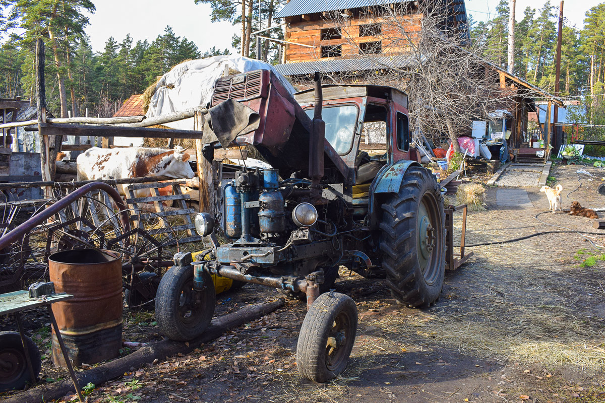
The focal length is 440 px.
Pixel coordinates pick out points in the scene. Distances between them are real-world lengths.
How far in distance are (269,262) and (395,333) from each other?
1575 millimetres

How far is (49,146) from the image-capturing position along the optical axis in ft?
21.5

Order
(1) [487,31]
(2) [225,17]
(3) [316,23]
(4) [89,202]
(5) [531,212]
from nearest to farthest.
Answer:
1. (4) [89,202]
2. (5) [531,212]
3. (1) [487,31]
4. (3) [316,23]
5. (2) [225,17]

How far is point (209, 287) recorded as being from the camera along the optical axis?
166 inches

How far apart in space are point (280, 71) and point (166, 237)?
50.7 ft

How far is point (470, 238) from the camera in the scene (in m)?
8.97

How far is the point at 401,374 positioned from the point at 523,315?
80.6 inches

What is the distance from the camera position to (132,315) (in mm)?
4832

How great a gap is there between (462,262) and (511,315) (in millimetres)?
1933

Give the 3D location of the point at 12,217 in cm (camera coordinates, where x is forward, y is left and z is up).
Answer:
(461, 306, -17)

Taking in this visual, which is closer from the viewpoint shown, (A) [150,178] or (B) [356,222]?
(B) [356,222]

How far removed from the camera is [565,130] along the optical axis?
30.3 metres

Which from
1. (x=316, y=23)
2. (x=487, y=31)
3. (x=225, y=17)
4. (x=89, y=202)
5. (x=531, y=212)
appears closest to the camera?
(x=89, y=202)

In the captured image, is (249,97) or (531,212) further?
(531,212)

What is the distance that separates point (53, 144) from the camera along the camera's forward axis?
659 centimetres

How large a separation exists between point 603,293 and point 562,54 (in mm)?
61899

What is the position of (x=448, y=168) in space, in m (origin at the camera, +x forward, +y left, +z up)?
(16.48, -5.53, 1.25)

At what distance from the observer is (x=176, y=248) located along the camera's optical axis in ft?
23.4

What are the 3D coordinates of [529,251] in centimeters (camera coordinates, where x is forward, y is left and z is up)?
(774, -402, -88)

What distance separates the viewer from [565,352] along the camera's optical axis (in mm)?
3803

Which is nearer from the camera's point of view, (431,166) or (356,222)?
(356,222)

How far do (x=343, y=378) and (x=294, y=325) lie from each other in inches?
46.9

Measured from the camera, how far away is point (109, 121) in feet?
26.0
